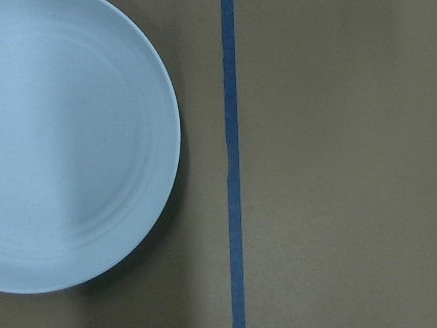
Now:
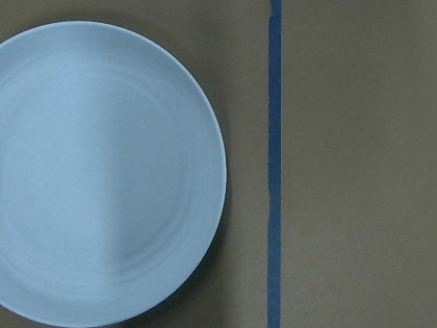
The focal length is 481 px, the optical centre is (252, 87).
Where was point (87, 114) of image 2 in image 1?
[34, 75]
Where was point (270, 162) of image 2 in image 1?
[226, 117]
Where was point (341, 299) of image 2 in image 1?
[303, 250]
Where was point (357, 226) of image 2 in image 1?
[316, 177]
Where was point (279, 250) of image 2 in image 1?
[239, 205]
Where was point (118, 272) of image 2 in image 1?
[75, 235]
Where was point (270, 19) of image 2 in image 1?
out of view
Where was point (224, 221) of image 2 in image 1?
[182, 177]
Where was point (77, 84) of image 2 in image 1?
[21, 45]
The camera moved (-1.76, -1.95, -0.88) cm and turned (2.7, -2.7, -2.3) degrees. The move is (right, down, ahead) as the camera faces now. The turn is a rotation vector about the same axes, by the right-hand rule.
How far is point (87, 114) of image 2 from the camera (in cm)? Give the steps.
Same point in image 1: (34, 75)
Lens distortion: small
Corrected for the turn = (34, 75) rotated by (-2.7, 2.7, 2.3) degrees = (61, 90)
Parallax in x = 61 − 87 = -26 px
Pixels from centre = 61 − 252 = -191 px
Depth = (focal length × move right − pixels from centre × move ahead) / parallax = (481 × (-1.76) − (-191) × (-0.88)) / (-26) = (-846.56 − 168.08) / (-26) = -1014.64 / (-26) = 39.0 cm
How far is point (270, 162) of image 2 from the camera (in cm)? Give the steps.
Same point in image 1: (226, 117)
Lens distortion: small
Corrected for the turn = (226, 117) rotated by (-2.7, 2.7, 2.3) degrees = (247, 139)
Parallax in x = 247 − 270 = -23 px
Pixels from centre = 247 − 252 = -5 px
Depth = (focal length × move right − pixels from centre × move ahead) / parallax = (481 × (-1.76) − (-5) × (-0.88)) / (-23) = (-846.56 − 4.4) / (-23) = -850.96 / (-23) = 37.0 cm
